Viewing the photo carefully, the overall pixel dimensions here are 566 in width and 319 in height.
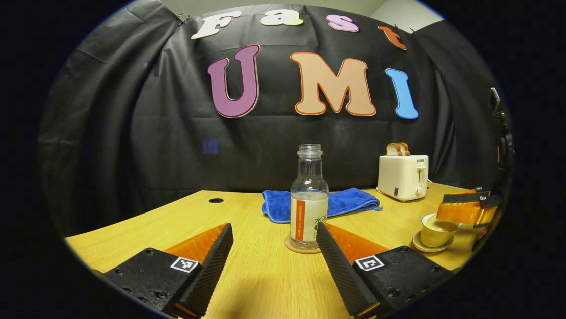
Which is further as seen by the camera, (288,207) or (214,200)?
(214,200)

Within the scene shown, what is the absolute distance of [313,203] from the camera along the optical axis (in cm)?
22.3

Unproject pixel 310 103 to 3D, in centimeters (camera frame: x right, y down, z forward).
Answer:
(10.5, -23.4, 56.0)

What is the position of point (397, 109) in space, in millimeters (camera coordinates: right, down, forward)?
(517, -244, 554)

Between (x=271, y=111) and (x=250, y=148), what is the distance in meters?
0.177

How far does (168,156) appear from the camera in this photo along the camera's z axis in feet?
1.957

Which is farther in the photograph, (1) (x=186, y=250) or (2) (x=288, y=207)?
(2) (x=288, y=207)

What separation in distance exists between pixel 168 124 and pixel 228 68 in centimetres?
39.0

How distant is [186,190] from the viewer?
0.627m

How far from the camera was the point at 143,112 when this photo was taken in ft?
1.738

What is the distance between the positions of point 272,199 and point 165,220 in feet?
1.015

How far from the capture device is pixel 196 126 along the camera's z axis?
597mm

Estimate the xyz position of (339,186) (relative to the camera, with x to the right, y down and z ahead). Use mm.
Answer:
(226, 123, 610)

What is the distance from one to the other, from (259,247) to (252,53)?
29.76 inches

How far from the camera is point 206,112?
23.30 inches

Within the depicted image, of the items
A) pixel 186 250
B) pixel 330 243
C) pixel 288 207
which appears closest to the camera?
pixel 186 250

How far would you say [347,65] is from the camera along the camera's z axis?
1.761 feet

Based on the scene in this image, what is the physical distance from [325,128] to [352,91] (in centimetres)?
21.6

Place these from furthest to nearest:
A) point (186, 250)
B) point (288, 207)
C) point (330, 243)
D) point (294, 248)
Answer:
point (288, 207), point (294, 248), point (330, 243), point (186, 250)

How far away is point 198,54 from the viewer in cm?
54.5

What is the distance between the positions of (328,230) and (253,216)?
31.9 cm

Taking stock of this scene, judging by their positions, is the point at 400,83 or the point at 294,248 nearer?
the point at 294,248

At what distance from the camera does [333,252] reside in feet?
0.315
